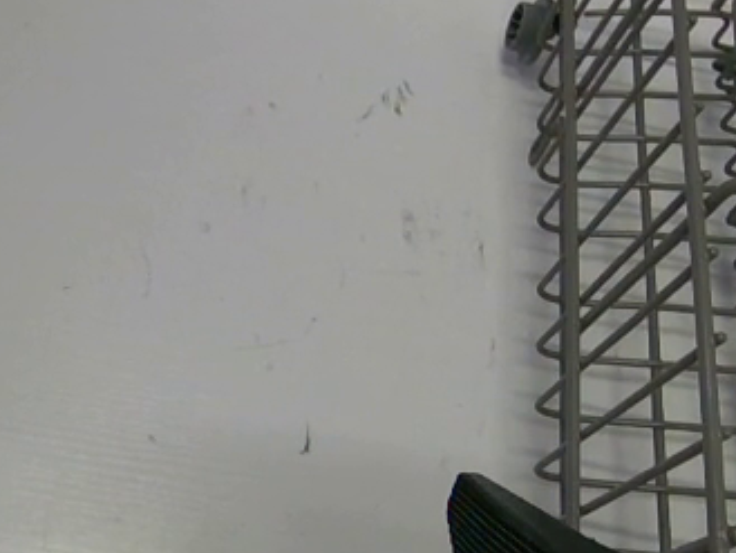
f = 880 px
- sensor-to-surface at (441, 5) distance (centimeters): 56
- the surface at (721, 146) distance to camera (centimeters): 54
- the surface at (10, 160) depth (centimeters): 43
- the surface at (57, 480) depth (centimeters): 35
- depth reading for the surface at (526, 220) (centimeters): 49
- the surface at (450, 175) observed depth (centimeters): 49
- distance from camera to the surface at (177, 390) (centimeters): 39
